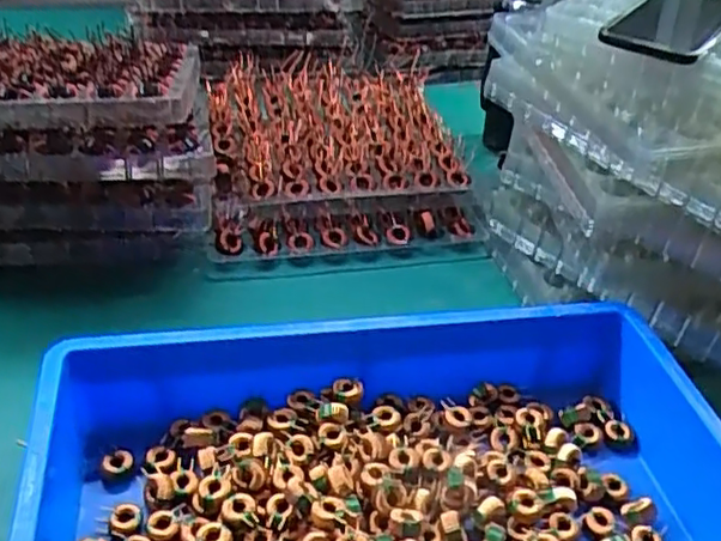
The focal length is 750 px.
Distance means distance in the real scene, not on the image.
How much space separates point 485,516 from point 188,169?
0.354 meters

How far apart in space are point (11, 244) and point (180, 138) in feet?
0.553

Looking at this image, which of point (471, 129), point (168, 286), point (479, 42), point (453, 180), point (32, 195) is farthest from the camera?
point (479, 42)

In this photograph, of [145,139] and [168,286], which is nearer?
[145,139]

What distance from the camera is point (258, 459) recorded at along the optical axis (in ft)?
1.625

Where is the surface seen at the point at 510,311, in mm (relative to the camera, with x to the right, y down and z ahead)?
(114, 31, 565)

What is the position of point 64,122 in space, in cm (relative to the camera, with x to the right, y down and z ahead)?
(-22.9, -11.4, 57.7)

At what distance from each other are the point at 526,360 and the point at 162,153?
0.334 metres

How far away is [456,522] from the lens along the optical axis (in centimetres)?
48.1

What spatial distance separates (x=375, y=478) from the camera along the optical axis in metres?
0.495

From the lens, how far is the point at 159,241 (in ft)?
2.085

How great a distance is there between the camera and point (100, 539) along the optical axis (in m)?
0.456

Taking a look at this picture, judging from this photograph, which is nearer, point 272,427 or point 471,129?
point 272,427

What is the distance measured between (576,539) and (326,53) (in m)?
0.667

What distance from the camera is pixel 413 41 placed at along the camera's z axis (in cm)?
103.2

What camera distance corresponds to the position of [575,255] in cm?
66.1

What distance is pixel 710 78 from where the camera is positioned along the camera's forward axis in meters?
0.549

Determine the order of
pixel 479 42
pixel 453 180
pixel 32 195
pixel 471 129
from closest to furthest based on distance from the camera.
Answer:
pixel 32 195 < pixel 453 180 < pixel 471 129 < pixel 479 42

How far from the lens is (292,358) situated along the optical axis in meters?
0.544

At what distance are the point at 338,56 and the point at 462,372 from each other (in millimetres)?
509

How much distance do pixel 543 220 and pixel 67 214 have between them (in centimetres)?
42.9

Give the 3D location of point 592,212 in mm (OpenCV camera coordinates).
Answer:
(178, -45, 573)

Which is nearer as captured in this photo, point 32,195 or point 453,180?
point 32,195
